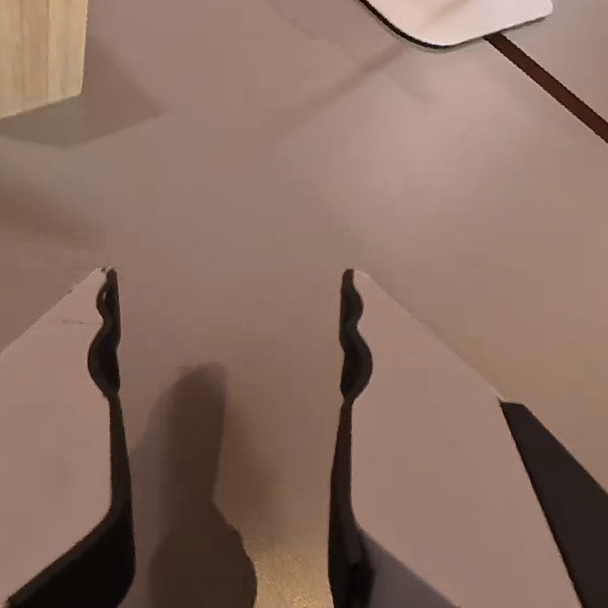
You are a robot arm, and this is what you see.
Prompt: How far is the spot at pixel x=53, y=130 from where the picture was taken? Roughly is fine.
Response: It's 219 mm away.

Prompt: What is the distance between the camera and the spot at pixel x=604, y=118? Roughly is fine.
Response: About 385 mm.

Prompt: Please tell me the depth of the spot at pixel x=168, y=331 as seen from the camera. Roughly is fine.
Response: 190 mm or so.

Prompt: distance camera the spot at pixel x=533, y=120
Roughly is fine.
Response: Roughly 353 mm from the viewpoint.

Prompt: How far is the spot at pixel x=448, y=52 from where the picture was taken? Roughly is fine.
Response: Around 361 mm.

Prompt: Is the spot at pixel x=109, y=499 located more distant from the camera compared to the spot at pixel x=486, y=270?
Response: No.

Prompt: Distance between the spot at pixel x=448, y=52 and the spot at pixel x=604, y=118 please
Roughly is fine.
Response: roughly 106 mm

